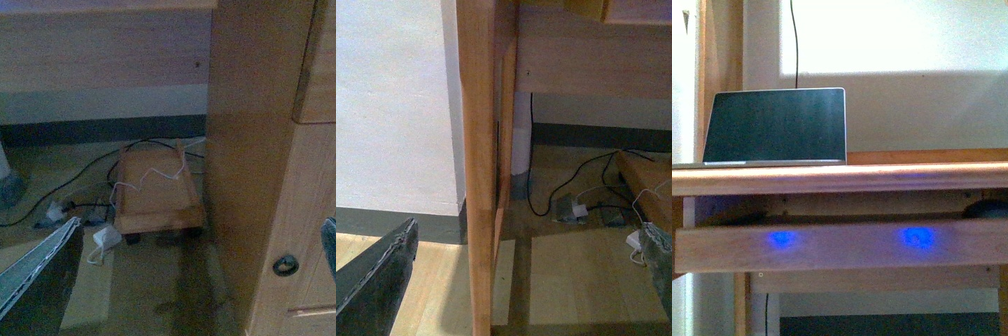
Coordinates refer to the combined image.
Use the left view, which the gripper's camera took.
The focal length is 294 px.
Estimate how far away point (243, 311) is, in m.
0.601
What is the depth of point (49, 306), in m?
0.079
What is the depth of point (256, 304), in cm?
52.6
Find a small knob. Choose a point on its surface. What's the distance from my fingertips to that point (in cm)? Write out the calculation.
Where the fingertips would meet: pixel (198, 228), depth ≈ 10.0 cm
Small knob: pixel (285, 264), depth ≈ 46.9 cm
Forward = object depth - fingertip depth = 46.9 - 10.0 = 36.9 cm
Right of the fingertips ≈ 16.9 cm
Down from the fingertips ≈ 14.0 cm
Straight-line distance = √(forward² + right² + down²) = √(36.9² + 16.9² + 14.0²) = 42.9 cm
